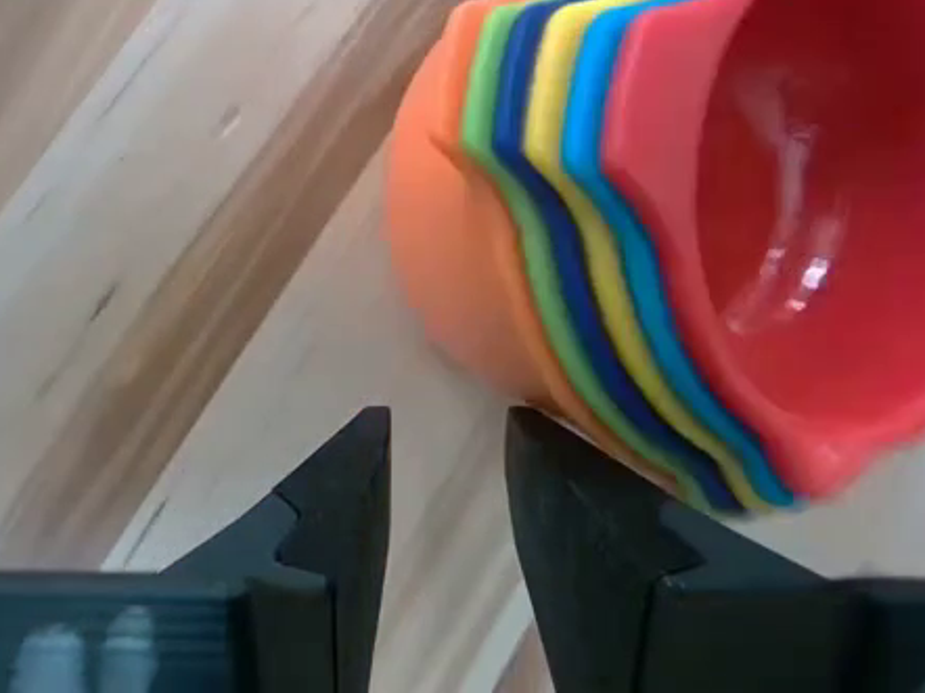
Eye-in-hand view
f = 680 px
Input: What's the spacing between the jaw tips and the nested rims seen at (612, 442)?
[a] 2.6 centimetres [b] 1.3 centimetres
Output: a
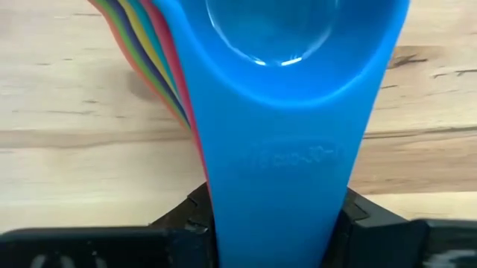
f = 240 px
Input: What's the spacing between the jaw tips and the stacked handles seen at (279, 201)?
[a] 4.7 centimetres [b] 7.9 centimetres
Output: a
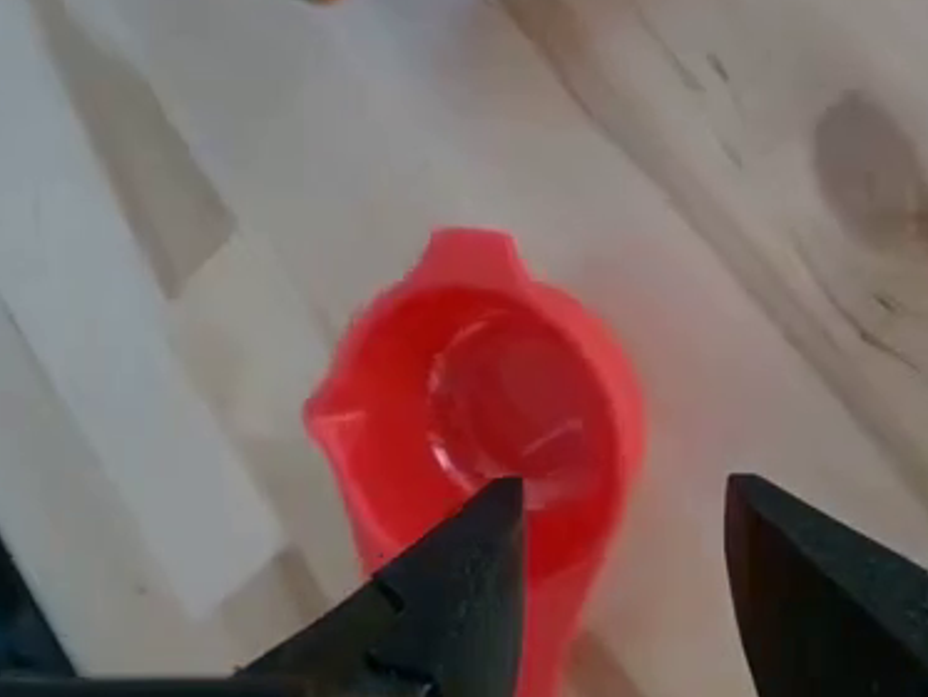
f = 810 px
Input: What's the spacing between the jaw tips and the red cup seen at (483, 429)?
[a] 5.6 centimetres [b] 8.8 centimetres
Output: a
